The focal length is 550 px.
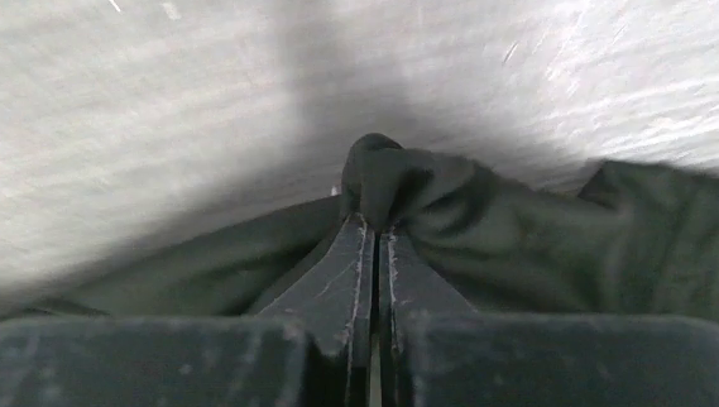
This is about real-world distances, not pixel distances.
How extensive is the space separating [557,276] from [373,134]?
0.091 meters

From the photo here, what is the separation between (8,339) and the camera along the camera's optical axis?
3.6cm

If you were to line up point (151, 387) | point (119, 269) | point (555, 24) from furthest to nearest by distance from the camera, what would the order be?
point (119, 269) > point (555, 24) > point (151, 387)

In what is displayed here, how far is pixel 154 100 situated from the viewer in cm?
20.9

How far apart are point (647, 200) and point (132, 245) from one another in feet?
0.678

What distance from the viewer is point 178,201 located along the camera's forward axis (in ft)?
0.730

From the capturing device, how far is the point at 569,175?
0.206 meters

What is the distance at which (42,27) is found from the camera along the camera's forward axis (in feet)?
0.667

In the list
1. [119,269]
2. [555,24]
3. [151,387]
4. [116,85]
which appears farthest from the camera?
[119,269]

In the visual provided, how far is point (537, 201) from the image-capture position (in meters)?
0.201

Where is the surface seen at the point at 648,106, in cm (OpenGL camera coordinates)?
(10.8, 3.6, -19.5)

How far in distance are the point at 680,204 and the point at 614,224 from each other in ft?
0.092

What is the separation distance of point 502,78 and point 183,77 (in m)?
0.118

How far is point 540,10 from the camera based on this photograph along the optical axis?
18.7 cm

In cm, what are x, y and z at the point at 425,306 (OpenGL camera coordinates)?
(1.0, -1.6, -8.6)

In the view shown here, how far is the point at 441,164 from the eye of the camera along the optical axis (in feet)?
0.630

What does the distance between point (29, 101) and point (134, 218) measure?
5.9 cm

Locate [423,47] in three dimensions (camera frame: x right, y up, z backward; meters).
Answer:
(0.024, 0.057, -0.194)

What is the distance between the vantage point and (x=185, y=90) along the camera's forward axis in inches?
8.13

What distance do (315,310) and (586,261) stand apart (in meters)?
0.157

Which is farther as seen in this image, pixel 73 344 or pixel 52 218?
pixel 52 218

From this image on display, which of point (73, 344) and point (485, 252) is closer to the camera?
point (73, 344)

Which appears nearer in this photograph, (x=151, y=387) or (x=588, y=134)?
(x=151, y=387)
